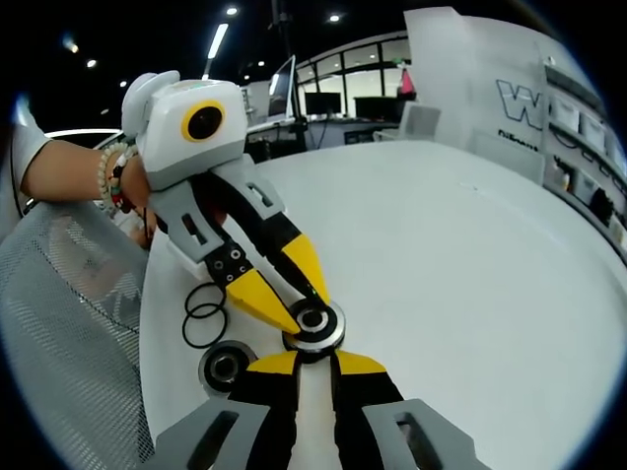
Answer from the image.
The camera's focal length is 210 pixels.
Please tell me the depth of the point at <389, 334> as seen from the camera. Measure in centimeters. The point at <389, 334> lies at roughly 12.6 centimeters from the camera.
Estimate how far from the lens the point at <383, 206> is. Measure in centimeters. From the viewpoint of this photo, the point at <383, 206> is 28.3 centimeters away.
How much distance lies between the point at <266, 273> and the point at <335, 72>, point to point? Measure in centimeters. The distance of the point at <266, 273> from the point at <335, 72> is about 477.2 centimeters.
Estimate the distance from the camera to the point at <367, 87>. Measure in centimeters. The point at <367, 87> appears at a camera distance of 301.8 centimeters.
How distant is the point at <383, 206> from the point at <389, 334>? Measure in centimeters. Between the point at <389, 334> and the point at <383, 206>, the distance is 19.8 centimeters.
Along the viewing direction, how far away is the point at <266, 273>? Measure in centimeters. The scene depth at the point at <266, 273> is 18.9 centimeters.
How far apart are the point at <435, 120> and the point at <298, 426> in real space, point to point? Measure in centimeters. From the point at <435, 120> to the point at <298, 426> it is 196.9 centimeters.
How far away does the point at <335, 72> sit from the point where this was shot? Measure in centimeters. The z-distance from the camera to the point at <335, 72> is 340.0 centimeters.
